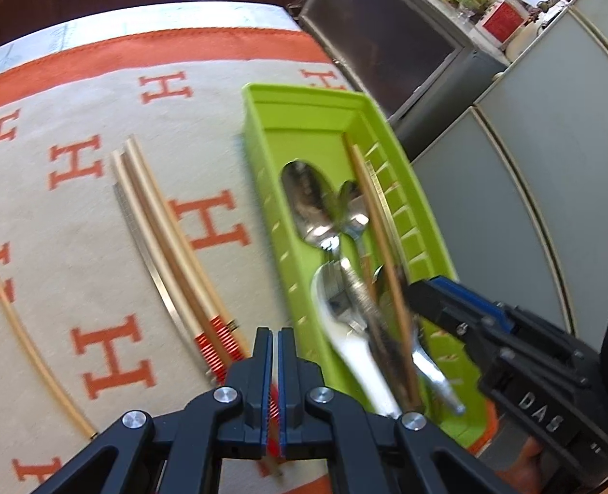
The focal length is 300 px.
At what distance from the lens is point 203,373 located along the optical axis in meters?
0.158

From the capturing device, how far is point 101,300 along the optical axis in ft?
0.492

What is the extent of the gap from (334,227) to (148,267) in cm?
12.8

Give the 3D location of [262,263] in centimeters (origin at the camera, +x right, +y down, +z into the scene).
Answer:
(-2.8, 1.1, 19.8)

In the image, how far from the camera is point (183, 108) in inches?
8.72

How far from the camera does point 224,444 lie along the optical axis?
0.187ft

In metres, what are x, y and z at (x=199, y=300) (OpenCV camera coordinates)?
(-0.063, 0.032, 0.169)

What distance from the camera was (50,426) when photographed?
0.106 meters

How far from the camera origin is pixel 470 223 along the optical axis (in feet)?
1.866

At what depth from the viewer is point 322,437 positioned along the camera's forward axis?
0.060 m

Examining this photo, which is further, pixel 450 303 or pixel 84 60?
pixel 84 60

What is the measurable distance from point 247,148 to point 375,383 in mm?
193

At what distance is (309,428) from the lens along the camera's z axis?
63 millimetres

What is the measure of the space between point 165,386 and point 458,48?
0.693 meters

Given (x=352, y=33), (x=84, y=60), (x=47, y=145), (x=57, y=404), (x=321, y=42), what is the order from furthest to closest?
(x=321, y=42)
(x=352, y=33)
(x=84, y=60)
(x=47, y=145)
(x=57, y=404)

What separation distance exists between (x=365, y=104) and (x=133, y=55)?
24.4 cm

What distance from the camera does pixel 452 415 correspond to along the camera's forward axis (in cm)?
18.5

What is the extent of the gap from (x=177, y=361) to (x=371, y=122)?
241mm

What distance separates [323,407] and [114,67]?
0.328 metres

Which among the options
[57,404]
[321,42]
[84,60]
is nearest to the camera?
[57,404]

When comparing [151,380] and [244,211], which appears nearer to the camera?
[151,380]

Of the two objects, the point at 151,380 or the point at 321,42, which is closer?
the point at 151,380

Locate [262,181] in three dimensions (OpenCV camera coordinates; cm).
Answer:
(-2.8, -4.4, 19.6)
